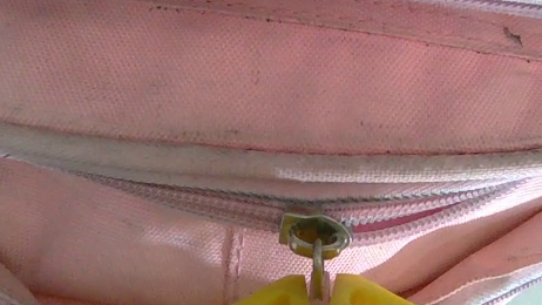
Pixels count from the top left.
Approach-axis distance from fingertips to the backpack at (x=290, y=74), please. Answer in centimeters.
2.1
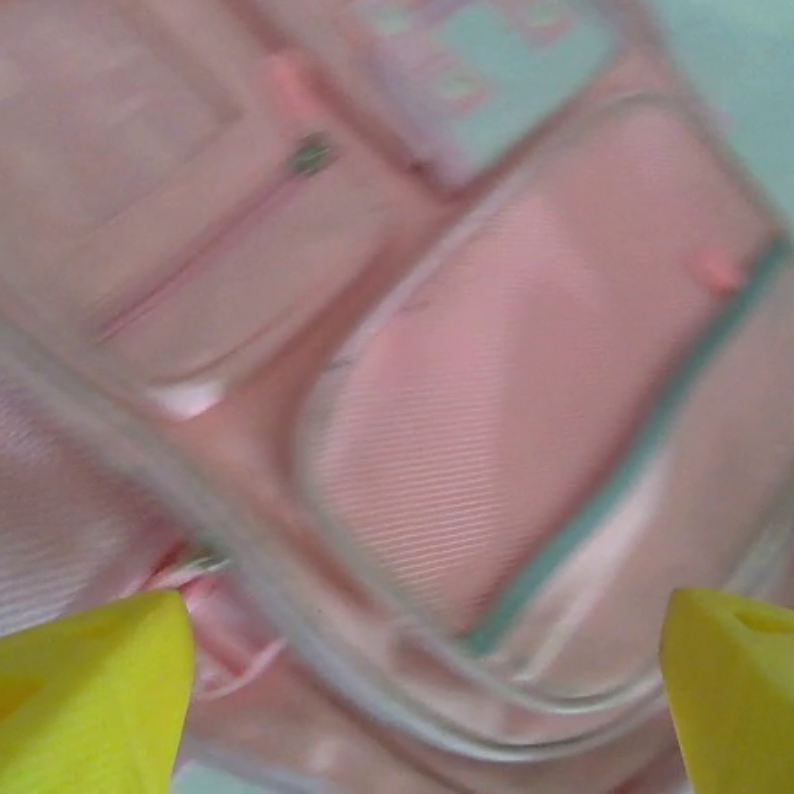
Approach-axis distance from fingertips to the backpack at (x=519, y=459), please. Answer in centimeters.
12.1
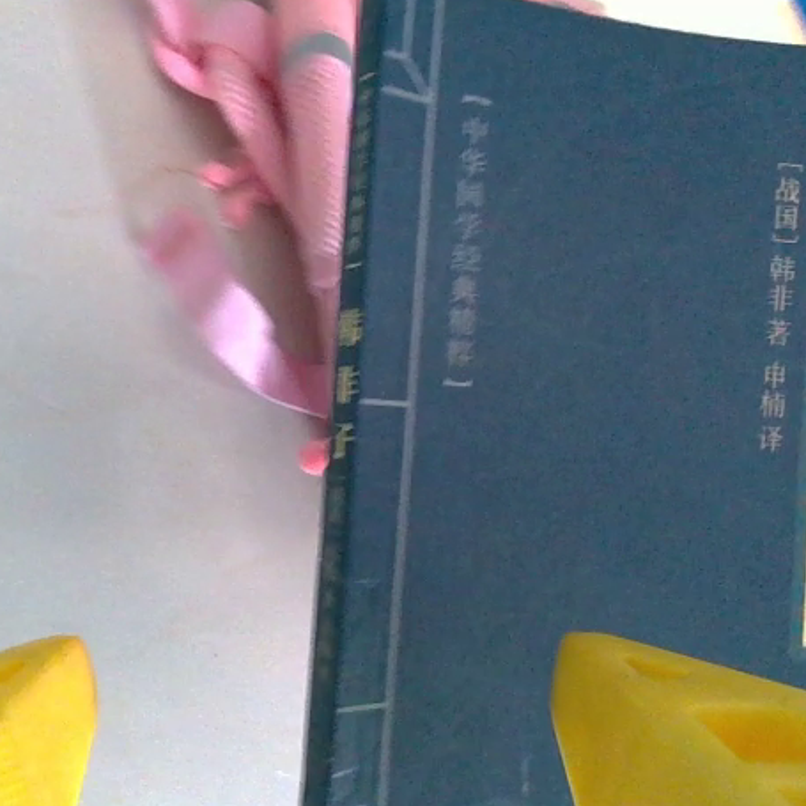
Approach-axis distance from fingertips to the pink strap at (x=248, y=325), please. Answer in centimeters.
20.6
